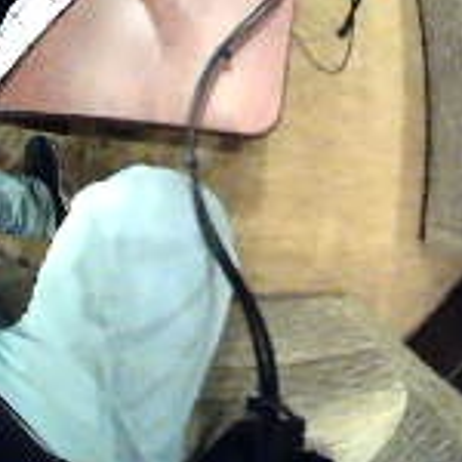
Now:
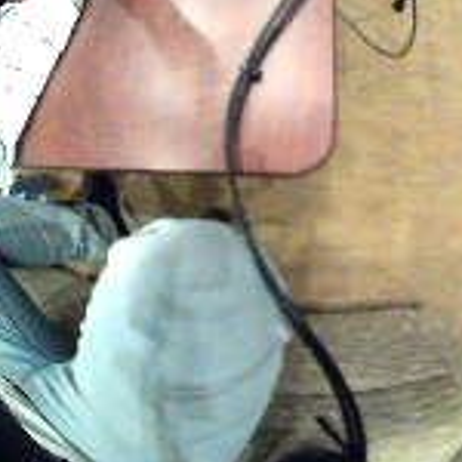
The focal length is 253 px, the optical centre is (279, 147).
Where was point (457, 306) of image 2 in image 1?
[378, 300]
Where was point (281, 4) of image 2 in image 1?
[255, 11]
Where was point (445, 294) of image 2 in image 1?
[367, 288]
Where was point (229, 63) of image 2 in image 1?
[205, 48]
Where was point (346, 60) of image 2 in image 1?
[287, 71]
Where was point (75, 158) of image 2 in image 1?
[51, 106]
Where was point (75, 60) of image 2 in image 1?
[73, 20]
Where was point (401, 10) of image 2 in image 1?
[344, 37]
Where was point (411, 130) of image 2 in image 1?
[338, 139]
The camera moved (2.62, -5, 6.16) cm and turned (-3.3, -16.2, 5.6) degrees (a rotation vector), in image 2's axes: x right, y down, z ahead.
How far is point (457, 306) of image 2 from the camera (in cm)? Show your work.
In image 1: (378, 300)
Lens distortion: too large to triangulate
Estimated depth ≈ 52.6 cm
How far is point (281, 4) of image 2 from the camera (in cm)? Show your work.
In image 1: (255, 11)
Lens distortion: too large to triangulate
Estimated depth ≈ 19.1 cm
